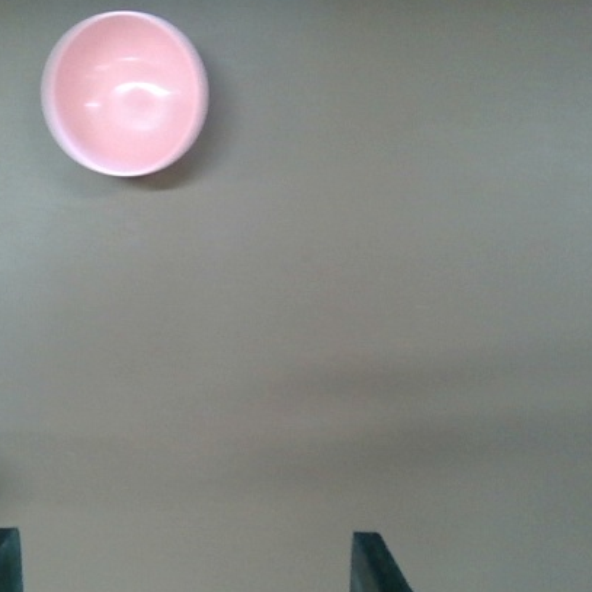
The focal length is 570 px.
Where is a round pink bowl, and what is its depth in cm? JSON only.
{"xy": [124, 83], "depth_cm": 51.3}
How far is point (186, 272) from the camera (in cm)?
55.3
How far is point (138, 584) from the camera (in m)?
0.603
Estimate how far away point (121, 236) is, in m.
0.549
